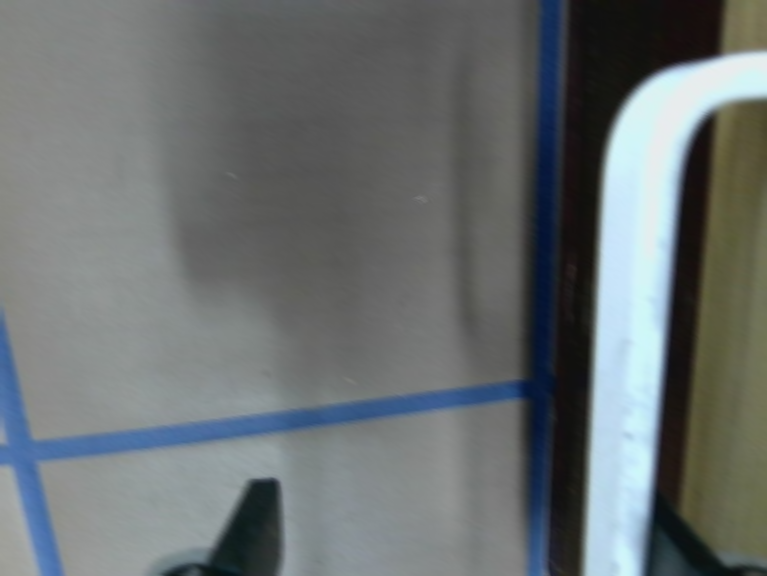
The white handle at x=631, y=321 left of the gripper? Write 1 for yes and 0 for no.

0

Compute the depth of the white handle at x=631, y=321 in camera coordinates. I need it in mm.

129

